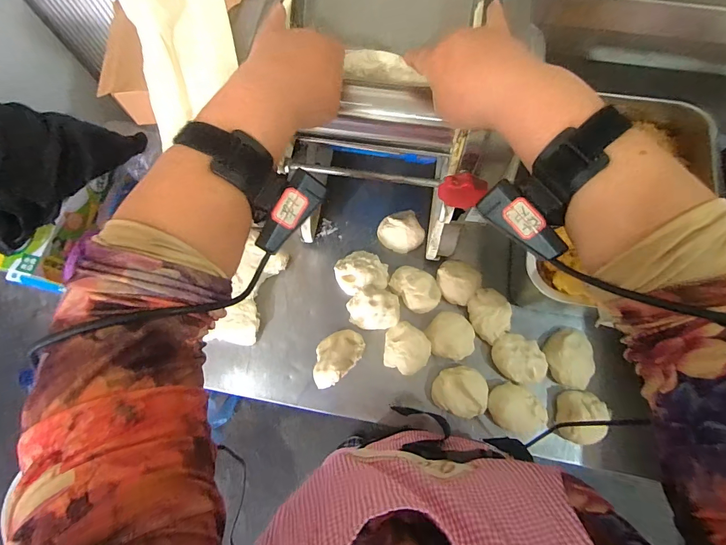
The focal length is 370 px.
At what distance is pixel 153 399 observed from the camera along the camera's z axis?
8.32 inches

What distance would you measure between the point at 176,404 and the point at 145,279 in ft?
0.25

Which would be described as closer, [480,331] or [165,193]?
[165,193]

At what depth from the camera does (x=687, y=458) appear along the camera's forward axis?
20.7 centimetres

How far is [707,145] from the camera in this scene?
1.808 ft

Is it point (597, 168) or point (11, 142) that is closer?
point (597, 168)

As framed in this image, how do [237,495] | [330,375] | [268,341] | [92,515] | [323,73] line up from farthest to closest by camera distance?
[237,495], [268,341], [330,375], [323,73], [92,515]

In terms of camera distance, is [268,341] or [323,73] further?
[268,341]

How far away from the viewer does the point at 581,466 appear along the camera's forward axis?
20.63 inches

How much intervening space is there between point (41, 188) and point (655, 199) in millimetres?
1059

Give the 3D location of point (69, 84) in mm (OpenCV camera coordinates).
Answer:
(-841, -537, 1059)

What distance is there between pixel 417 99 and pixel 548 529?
0.38m

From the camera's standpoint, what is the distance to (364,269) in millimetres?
618

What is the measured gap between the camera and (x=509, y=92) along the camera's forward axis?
0.830 ft

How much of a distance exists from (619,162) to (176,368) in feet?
0.99

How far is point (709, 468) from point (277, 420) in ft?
4.36

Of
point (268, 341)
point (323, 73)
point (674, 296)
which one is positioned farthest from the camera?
point (268, 341)

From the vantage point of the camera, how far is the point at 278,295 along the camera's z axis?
0.65m

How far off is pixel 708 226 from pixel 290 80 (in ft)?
0.93

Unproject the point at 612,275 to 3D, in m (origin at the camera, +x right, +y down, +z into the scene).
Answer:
(0.163, 0.002, 0.241)

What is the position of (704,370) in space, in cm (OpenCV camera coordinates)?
(19.2, 5.5, 20.8)

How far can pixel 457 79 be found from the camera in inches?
11.01

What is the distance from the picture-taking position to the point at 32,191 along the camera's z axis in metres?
0.79
